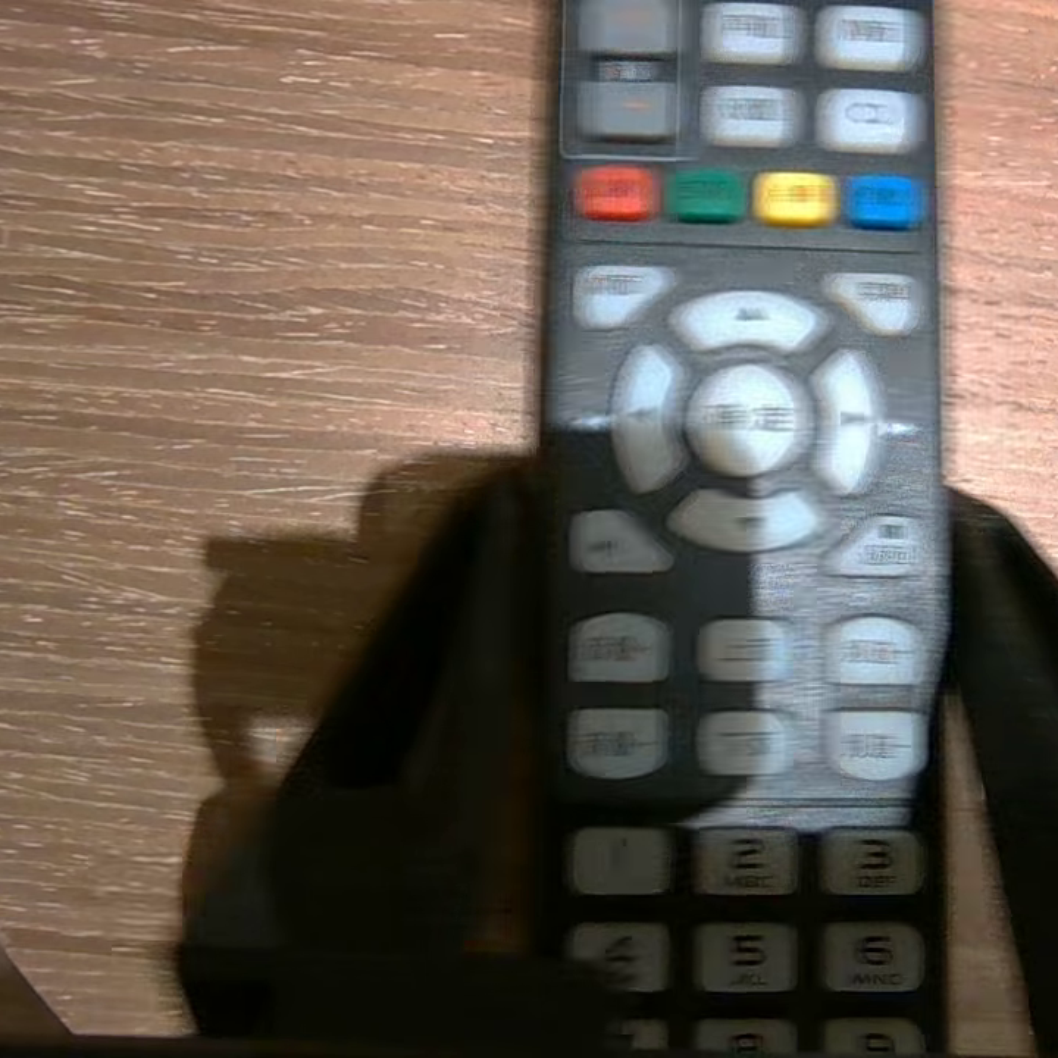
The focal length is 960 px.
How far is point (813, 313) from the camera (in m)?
0.091
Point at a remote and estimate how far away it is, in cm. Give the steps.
Location: (741, 332)
Edges: (554, 525), (945, 527)
Apparent span = sqrt((945 - 554)^2 + (527 - 525)^2) = 391 px
Physical span: about 3.7 cm
Depth = focal length * physical span / apparent span = 960 * 3.7 / 391 = 9.1 cm
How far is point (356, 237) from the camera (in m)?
0.131
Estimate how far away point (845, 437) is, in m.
0.090
